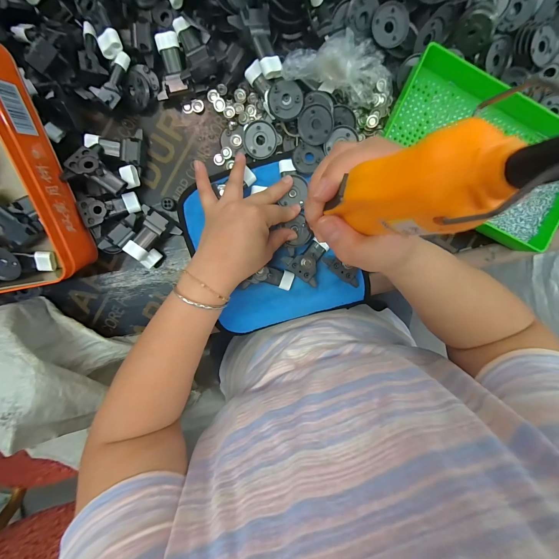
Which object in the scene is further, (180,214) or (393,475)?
(180,214)

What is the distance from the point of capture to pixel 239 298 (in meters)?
0.34

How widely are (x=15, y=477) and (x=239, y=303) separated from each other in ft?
3.14

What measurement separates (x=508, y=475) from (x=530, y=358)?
0.11m

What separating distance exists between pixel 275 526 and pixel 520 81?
53.1 centimetres

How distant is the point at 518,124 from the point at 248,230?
0.37 metres

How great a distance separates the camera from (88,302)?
0.36 metres

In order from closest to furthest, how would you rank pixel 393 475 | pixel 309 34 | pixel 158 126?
pixel 393 475 → pixel 309 34 → pixel 158 126

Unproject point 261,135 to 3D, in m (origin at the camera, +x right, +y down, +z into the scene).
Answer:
(-0.022, -0.180, 0.320)

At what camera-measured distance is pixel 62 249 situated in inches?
11.15

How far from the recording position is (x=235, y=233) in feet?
0.82

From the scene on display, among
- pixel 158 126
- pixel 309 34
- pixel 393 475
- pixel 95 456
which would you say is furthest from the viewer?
pixel 158 126

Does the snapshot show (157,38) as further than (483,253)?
No

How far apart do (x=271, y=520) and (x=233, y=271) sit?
196mm

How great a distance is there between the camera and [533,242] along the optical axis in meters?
0.33

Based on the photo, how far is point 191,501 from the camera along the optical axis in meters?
0.21

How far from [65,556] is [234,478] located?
13.4 cm

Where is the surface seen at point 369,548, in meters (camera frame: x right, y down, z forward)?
(0.058, 0.172, 0.165)

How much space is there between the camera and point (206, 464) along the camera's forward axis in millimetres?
251

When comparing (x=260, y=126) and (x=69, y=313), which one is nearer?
(x=260, y=126)

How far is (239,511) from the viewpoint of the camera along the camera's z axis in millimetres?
191

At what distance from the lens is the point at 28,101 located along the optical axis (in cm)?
26.6

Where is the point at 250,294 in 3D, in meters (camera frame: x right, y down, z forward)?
(-0.039, 0.020, 0.346)
